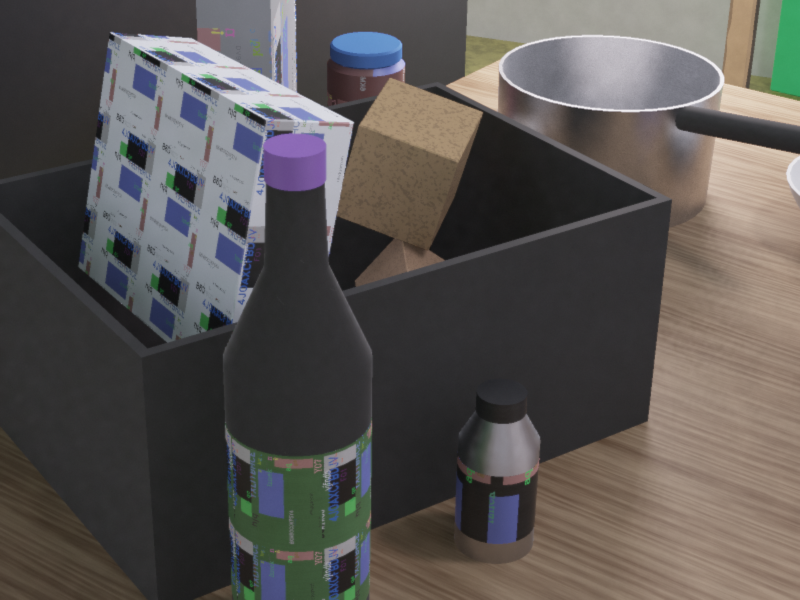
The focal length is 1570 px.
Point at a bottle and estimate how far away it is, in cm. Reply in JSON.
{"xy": [497, 476], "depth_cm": 92.0}
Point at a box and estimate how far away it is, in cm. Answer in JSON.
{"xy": [407, 163], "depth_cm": 104.0}
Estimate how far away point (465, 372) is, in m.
0.970
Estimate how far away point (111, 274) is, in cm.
100.7
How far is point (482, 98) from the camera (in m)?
1.657
